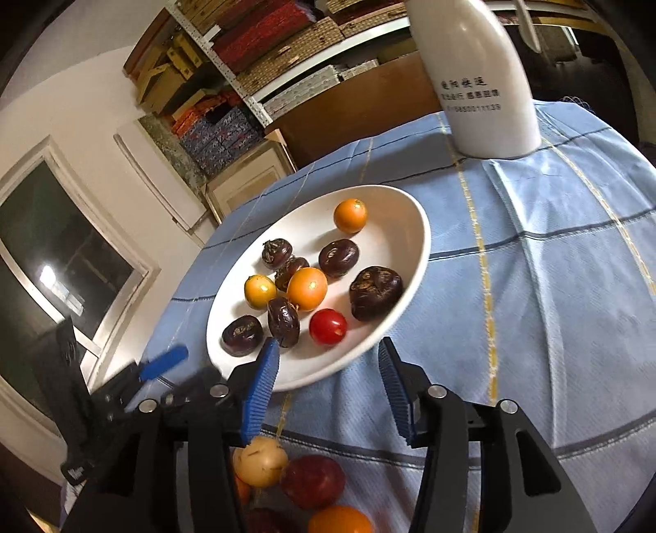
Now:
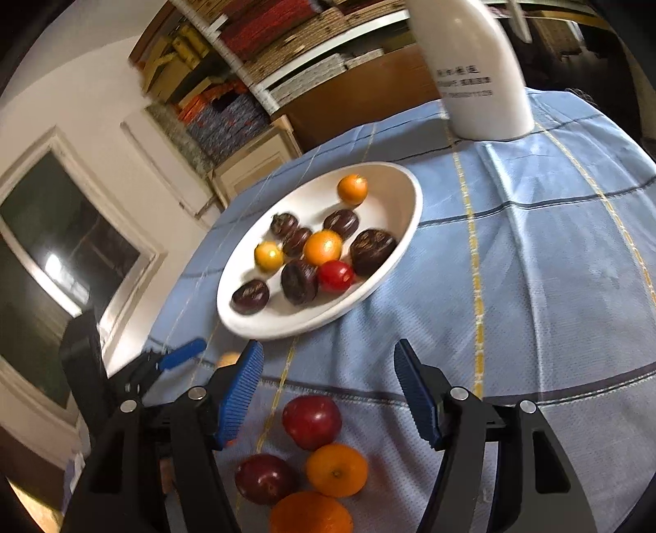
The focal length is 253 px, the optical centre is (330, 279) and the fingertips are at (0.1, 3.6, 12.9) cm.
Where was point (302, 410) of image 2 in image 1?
[301, 471]
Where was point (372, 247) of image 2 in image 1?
[375, 289]
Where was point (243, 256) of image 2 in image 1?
[235, 283]
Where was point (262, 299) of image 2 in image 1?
[254, 340]
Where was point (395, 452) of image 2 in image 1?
[400, 511]
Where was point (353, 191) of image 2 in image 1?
[351, 218]
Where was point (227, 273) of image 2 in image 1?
[218, 302]
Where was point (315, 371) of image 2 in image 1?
[314, 426]
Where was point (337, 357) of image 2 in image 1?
[337, 411]
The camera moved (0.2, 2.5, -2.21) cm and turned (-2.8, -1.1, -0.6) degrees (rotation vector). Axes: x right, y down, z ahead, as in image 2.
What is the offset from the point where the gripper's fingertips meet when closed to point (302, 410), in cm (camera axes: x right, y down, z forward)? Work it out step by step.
In image 1: (301, 471)
Lens distortion: too large to triangulate
Estimated depth ≈ 13.8 cm
Right of the camera ≈ -1.7 cm
Down from the camera ≈ 8.0 cm
Offset = (right, down, depth) - fingertips = (-1.7, 8.0, 13.8) - (0.1, 3.6, 12.9) = (-1.8, 4.4, 0.9) cm
If I closed now, would that point be between the fingertips? no
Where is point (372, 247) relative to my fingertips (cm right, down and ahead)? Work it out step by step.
In image 1: (375, 289)
Lens distortion: small
Corrected for the turn = (375, 289) rotated by (2.8, 1.1, 0.6) degrees = (380, 277)
Disparity in y = 277 - 247 = 30 px
Pixels from centre = 277 - 279 = -2 px
Depth = (focal length × move down - pixels from centre × move ahead) / disparity = (253 × 2.5 - (-2) × (-2.21)) / 30 = (632.5 - 4.42) / 30 = 628.08 / 30 = 20.9 cm
Right of the camera = (x - centre x) × depth / focal length = (372 - 330) × 20.9 / 253 = 3.5 cm
Down from the camera = (y - centre y) × depth / focal length = (247 - 279) × 20.9 / 253 = -2.6 cm
Offset = (right, down, depth) - fingertips = (3.5, -2.6, 20.9) - (0.1, 3.6, 12.9) = (3.4, -6.2, 8.0) cm
If I closed now, would that point be between the fingertips? no
